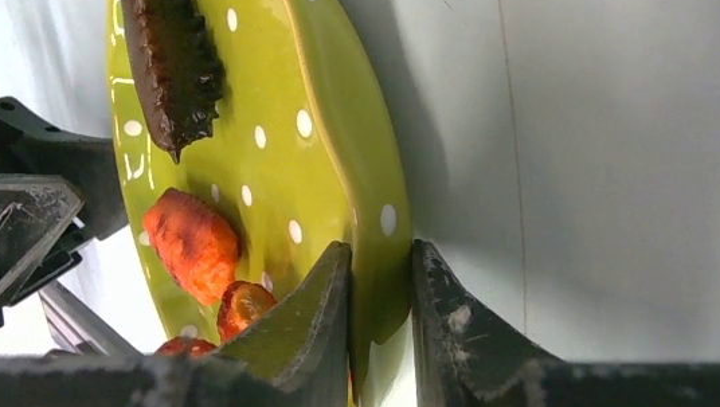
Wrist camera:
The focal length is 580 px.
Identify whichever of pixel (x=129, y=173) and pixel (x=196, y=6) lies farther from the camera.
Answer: Pixel (x=129, y=173).
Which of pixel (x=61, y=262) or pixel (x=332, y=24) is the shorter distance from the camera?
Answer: Pixel (x=332, y=24).
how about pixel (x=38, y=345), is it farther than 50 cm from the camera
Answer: Yes.
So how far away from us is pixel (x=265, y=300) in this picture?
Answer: 18.4 cm.
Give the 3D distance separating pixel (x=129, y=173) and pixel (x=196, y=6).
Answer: 10.5 cm.
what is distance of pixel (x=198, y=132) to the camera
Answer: 18.8 cm.
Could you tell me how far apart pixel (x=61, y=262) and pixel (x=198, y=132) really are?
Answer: 17.6 cm.
